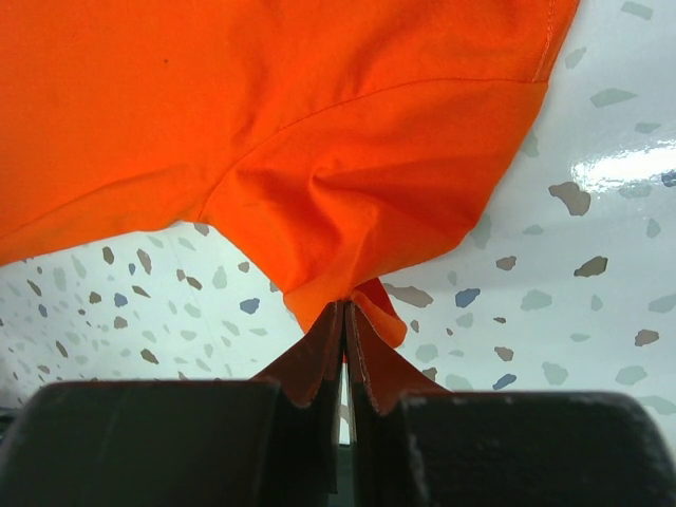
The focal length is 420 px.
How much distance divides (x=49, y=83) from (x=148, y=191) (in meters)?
0.100

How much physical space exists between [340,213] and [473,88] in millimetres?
83

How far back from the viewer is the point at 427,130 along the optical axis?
0.192m

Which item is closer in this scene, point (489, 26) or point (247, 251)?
point (489, 26)

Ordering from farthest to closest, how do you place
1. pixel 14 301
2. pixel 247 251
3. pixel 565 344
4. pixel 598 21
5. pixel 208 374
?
pixel 14 301 → pixel 208 374 → pixel 247 251 → pixel 565 344 → pixel 598 21

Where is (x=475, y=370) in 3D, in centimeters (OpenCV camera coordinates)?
(7.6, 6.5, 24.5)

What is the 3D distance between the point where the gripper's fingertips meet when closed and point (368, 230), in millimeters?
59

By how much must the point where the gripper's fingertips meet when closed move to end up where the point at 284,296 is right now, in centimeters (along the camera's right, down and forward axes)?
(-3.5, 0.3, 9.3)

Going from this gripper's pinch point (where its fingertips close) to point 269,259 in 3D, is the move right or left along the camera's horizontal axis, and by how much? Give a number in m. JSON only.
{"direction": "left", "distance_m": 0.043}

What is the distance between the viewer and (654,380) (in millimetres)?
207

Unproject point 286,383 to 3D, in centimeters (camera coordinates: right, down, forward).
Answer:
(-1.1, 2.3, 7.6)

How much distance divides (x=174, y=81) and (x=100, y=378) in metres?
0.323

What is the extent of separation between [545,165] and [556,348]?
0.323 ft

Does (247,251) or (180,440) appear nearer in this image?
(180,440)

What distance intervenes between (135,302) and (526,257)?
30.0cm

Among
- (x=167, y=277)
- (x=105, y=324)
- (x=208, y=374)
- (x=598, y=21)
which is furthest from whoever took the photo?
(x=105, y=324)

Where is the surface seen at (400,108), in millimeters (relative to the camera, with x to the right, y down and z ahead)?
(25, -70, 191)

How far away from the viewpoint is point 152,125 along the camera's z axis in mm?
257

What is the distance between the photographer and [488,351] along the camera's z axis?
0.236 metres

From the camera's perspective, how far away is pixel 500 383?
24.2cm

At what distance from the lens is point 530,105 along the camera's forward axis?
174mm

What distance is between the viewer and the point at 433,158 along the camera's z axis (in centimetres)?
19.6

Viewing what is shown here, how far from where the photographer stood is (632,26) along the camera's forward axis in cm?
15.5

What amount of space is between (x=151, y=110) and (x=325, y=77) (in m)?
0.121

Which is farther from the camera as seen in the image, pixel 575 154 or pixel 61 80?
pixel 61 80

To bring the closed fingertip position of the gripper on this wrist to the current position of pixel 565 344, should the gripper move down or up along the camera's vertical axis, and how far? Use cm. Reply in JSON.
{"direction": "down", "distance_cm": 2.7}

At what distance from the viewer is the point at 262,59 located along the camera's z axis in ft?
0.697
